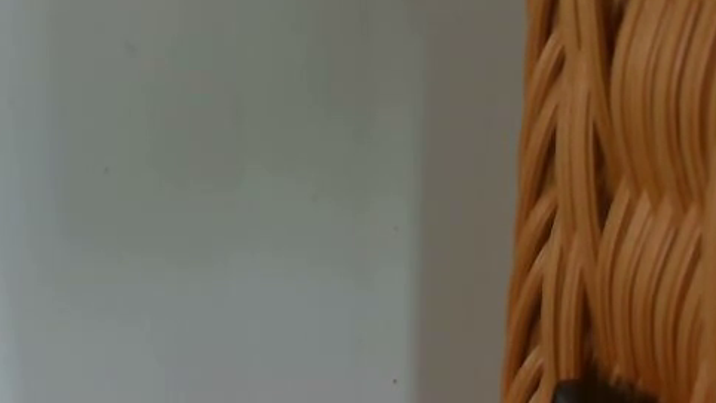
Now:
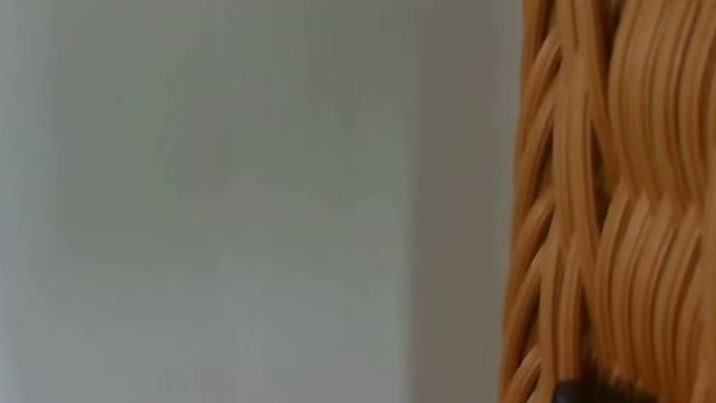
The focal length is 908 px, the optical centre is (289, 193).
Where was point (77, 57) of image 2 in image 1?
[90, 8]
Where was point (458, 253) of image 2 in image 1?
[476, 213]
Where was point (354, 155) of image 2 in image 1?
[371, 112]
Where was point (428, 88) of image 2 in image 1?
[447, 44]
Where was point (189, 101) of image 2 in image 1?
[204, 56]
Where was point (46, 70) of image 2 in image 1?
[59, 22]
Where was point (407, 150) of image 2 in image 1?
[425, 108]
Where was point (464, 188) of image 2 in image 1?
[483, 146]
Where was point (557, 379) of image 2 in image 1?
on the gripper
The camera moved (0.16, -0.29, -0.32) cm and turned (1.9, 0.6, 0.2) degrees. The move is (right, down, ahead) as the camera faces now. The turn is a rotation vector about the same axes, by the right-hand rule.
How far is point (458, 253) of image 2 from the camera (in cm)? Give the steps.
Match in image 1: (476, 213)
Lens distortion: small
With the camera's turn undone = (476, 213) rotated by (-1.9, -0.6, -0.2) degrees = (466, 242)
Parallax in y = 242 - 253 = -11 px
Pixels from centre = 242 - 193 = 49 px
Depth = (focal length * move down - pixels from centre * move ahead) / parallax = (908 * (-0.29) - 49 * (-0.32)) / (-11) = (-263.32 - (-15.68)) / (-11) = -247.64 / (-11) = 22.5 cm
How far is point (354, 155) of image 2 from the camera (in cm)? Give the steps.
Match in image 1: (371, 112)
Lens distortion: small
With the camera's turn undone = (371, 112) rotated by (-1.9, -0.6, -0.2) degrees = (361, 142)
Parallax in y = 142 - 155 = -13 px
Pixels from centre = 142 - 193 = -51 px
Depth = (focal length * move down - pixels from centre * move ahead) / parallax = (908 * (-0.29) - (-51) * (-0.32)) / (-13) = (-263.32 - 16.32) / (-13) = -279.64 / (-13) = 21.5 cm
